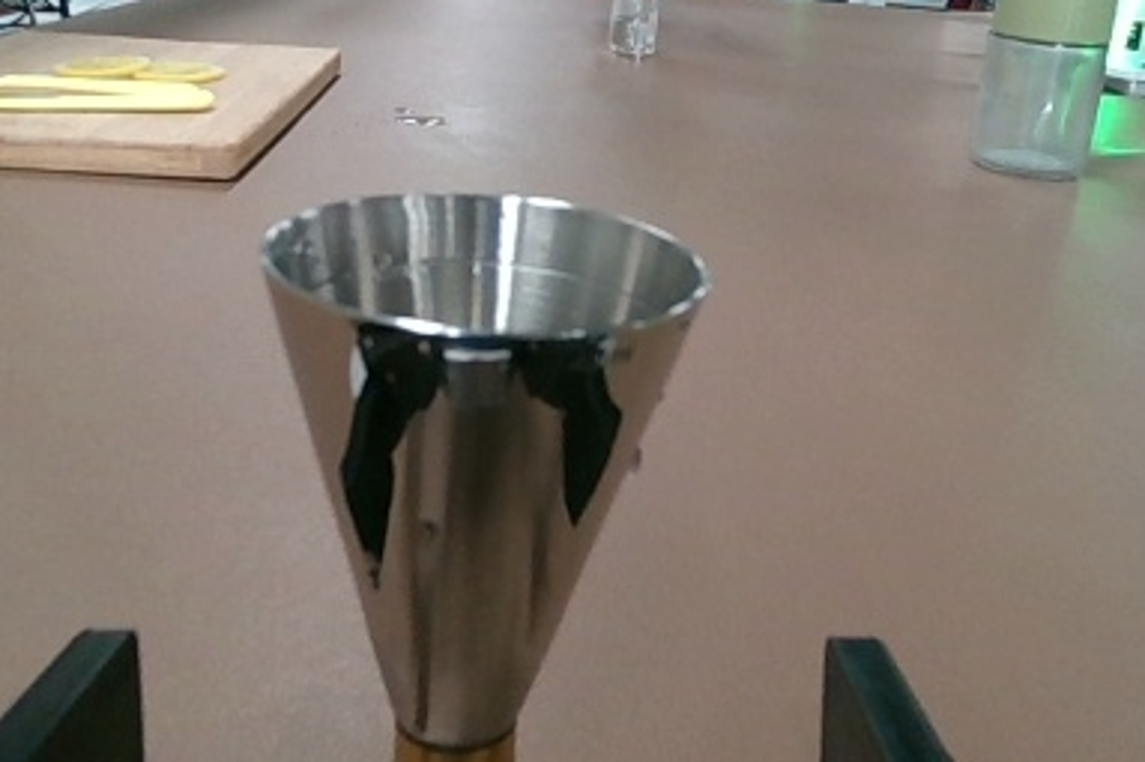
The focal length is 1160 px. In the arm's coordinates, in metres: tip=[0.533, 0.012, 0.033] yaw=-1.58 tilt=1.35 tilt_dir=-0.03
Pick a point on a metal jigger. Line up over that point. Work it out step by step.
Metal jigger: pixel (479, 342)
Spot straight below the gripper: (487, 656)
Offset right in the picture ≈ -0.002 m
Offset up in the picture ≈ -0.036 m (measured parallel to the ground, though from here the point appears above the landing spot)
Picture right, in the arm's axes = (cos(yaw), sin(yaw)) = (cos(-1.58), sin(-1.58)) = (-0.009, -1.000)
Picture up, in the arm's axes = (-sin(yaw), cos(yaw)) = (1.000, -0.009)
Move = offset right · picture right + offset up · picture up = -0.002 · (-0.009, -1.000) + (-0.036) · (1.000, -0.009) = (-0.036, 0.002) m
Goal = tip + move = (0.533, 0.012) + (-0.036, 0.002) = (0.497, 0.014) m
Length of the move = √((-0.036)² + 0.002²) = 0.036 m
Already lined up (within 0.02 m)? 0.036 ≥ 0.02, so no
